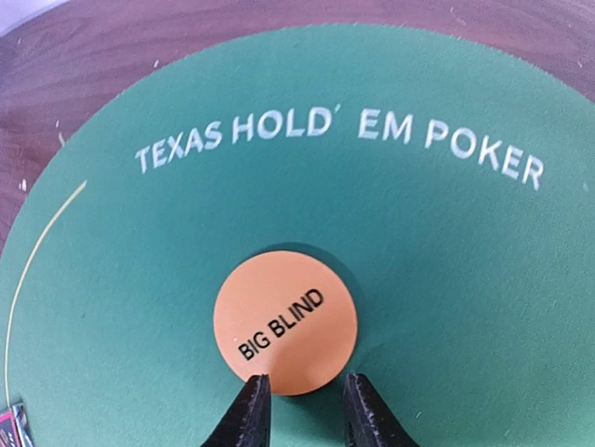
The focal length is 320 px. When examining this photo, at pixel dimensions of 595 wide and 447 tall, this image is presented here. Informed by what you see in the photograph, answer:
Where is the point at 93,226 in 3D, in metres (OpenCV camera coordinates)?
(-0.099, 0.003, 0.127)

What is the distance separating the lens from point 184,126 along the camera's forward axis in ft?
0.405

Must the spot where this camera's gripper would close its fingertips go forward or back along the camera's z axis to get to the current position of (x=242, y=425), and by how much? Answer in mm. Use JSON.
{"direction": "back", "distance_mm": 28}

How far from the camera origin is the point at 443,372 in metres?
0.089

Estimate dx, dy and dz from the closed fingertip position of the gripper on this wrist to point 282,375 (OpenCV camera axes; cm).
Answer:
(-0.8, -0.5, 0.2)

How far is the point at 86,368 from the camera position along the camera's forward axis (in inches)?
4.59

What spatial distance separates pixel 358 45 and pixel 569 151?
0.095m

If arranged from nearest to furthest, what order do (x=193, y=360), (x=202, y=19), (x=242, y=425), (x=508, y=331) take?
(x=242, y=425), (x=508, y=331), (x=193, y=360), (x=202, y=19)

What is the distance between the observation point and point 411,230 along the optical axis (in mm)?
99

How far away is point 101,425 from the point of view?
111 millimetres

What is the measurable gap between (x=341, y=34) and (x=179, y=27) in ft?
0.297

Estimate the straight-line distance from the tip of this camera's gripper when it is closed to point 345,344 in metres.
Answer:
0.020

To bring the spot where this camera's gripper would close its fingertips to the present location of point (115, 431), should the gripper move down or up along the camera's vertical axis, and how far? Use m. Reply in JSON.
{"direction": "down", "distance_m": 0.045}

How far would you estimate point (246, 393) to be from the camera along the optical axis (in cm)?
7.8

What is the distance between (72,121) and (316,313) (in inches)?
6.91

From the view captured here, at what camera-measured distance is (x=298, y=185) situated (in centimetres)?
10.9

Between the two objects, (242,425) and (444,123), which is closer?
(242,425)

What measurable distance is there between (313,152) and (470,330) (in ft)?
0.267

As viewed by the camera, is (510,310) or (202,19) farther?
(202,19)

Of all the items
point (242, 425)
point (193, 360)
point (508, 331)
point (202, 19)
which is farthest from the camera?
point (202, 19)

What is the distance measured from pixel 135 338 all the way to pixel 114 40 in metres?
0.175

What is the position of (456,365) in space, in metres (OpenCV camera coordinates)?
(0.051, 0.047, 0.088)

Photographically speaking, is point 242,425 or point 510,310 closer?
point 242,425

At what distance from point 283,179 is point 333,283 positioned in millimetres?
40

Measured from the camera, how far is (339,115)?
11.0cm

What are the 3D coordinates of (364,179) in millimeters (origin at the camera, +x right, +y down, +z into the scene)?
(21, -14, 104)

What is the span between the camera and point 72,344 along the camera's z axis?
0.120 m
